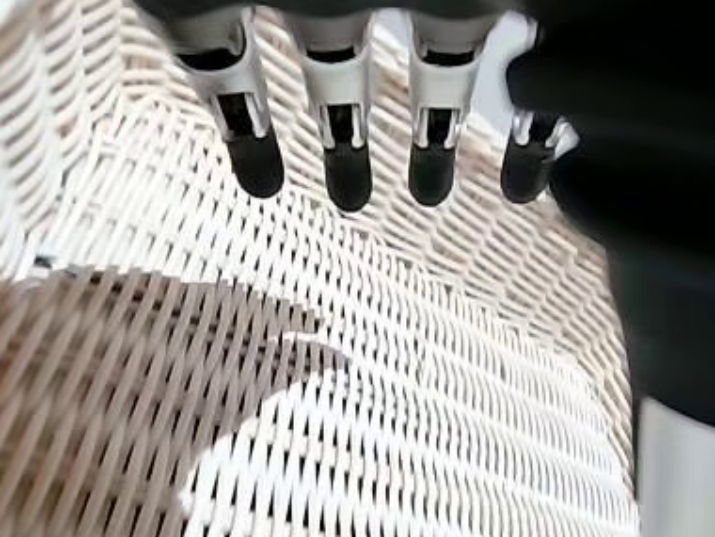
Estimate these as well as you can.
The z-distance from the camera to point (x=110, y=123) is 0.217 metres.
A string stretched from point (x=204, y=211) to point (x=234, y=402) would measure 0.077 metres.
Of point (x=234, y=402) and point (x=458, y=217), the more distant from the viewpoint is point (x=458, y=217).
